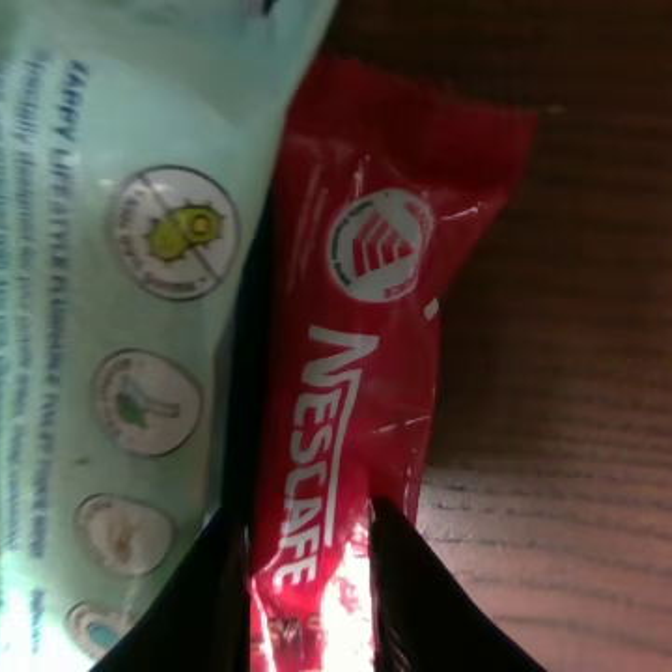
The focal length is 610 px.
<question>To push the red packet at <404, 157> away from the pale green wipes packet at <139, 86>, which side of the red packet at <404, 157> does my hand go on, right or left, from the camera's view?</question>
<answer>left</answer>
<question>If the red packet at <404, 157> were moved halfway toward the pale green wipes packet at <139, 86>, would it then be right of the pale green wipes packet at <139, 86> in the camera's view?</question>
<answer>yes</answer>
